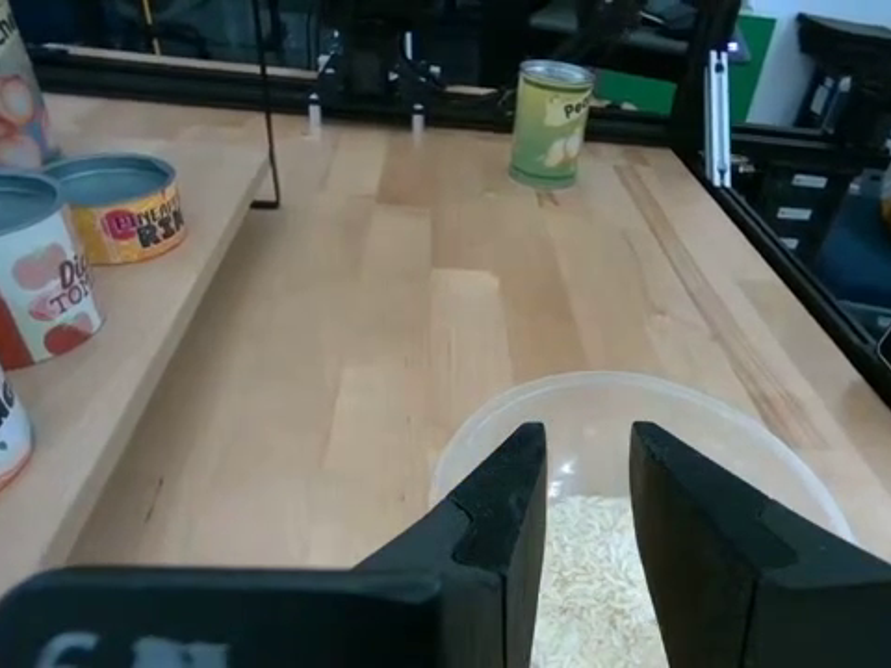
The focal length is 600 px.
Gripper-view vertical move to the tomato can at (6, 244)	Up
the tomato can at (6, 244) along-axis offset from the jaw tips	11 centimeters
